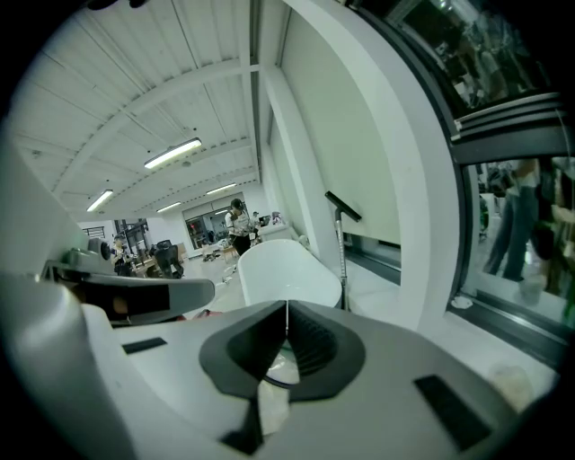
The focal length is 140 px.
Is the point at 312,172 or the wand at 341,255 the nearer one?
A) the wand at 341,255
B) the point at 312,172
A
camera to the point at 298,249 distance pls
A) 4.33 meters
B) 2.12 meters
C) 1.48 meters
D) 3.03 meters
C
From the camera, how far is the point at 227,288?
A) 2.19 meters
B) 0.68 meters
C) 3.94 meters
D) 1.22 meters
A
camera to the point at 167,280 distance pls
A) 0.12 meters
B) 0.08 meters
B
Who's closer to the camera, the point at 337,240 or the point at 263,108?
A) the point at 337,240
B) the point at 263,108
A
